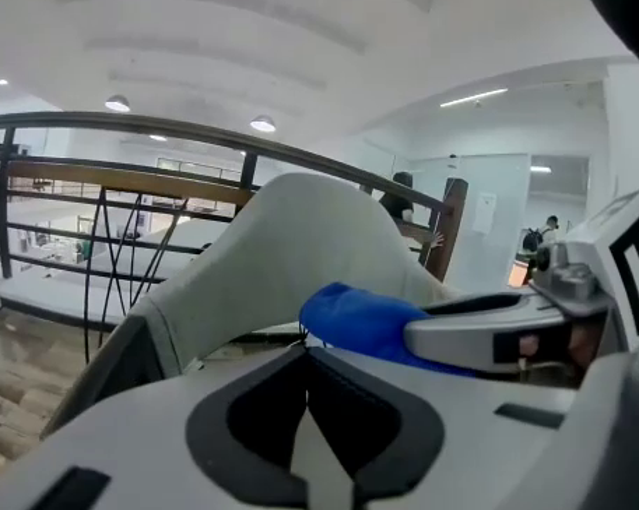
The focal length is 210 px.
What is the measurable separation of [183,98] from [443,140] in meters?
5.769

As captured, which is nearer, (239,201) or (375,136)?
(239,201)

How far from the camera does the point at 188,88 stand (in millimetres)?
3451

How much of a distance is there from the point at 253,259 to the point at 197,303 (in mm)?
103

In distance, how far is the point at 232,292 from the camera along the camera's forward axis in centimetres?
25.7

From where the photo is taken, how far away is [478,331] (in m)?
0.103

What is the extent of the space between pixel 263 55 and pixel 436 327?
15.187 ft

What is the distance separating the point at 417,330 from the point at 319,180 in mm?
296

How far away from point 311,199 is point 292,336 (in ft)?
3.005

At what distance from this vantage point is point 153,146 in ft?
13.303

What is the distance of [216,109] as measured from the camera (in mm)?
4150

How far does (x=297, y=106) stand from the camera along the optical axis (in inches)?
172.29

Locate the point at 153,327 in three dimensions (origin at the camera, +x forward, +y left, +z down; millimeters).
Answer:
(131, 127, 58)

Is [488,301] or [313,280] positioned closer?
[488,301]

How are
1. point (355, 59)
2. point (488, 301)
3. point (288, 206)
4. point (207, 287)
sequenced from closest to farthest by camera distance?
point (488, 301) < point (207, 287) < point (288, 206) < point (355, 59)

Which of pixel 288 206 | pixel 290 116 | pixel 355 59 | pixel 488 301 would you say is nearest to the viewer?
pixel 488 301

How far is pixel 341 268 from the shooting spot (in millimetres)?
384

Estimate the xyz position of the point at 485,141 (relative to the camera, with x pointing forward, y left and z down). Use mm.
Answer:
(2795, -2792, -1830)

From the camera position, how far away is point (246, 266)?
0.894ft

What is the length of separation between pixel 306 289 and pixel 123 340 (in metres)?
0.281

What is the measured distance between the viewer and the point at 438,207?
5.065ft

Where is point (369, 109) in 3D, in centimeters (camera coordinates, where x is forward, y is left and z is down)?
(262.5, -74.8, -205.2)

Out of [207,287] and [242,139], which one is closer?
[207,287]
